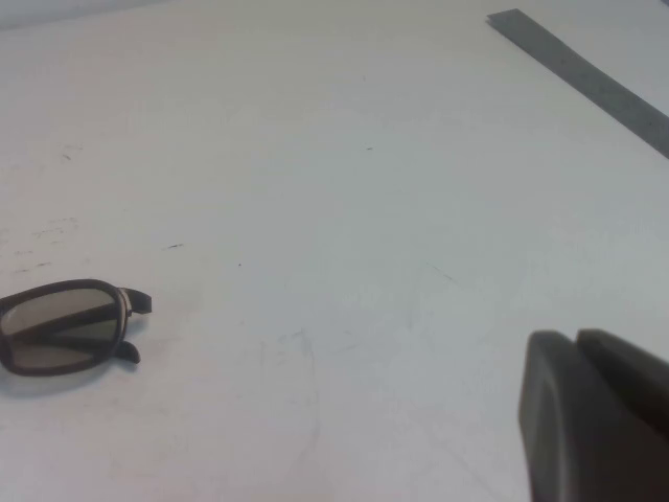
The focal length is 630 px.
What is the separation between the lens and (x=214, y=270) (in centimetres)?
38.3

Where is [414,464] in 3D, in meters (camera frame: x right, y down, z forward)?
(0.035, 0.085, 0.270)

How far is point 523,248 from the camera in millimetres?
362

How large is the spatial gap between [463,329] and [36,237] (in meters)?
0.293

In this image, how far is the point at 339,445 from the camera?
0.923 ft

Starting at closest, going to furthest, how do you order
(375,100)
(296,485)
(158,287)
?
(296,485) → (158,287) → (375,100)

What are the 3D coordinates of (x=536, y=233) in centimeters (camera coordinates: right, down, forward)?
(11.9, -1.8, 37.0)

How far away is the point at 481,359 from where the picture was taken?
307mm

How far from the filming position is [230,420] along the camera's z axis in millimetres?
298

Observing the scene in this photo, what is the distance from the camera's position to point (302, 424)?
11.47 inches

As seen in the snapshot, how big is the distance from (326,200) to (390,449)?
0.193 meters

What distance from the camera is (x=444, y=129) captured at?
472 mm

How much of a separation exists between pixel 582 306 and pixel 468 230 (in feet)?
0.274

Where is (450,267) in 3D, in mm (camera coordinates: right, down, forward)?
(66, 1, 358)

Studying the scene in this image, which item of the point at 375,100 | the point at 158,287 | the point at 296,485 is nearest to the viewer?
the point at 296,485

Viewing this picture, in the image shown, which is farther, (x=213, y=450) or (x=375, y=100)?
(x=375, y=100)

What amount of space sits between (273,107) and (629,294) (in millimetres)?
324

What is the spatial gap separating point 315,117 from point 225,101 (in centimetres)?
9.1

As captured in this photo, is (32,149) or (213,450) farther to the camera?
(32,149)

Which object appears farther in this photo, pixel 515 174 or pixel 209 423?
pixel 515 174

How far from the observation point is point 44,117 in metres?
0.571

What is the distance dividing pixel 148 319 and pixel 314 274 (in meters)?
0.096

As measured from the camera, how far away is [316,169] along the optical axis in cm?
45.2
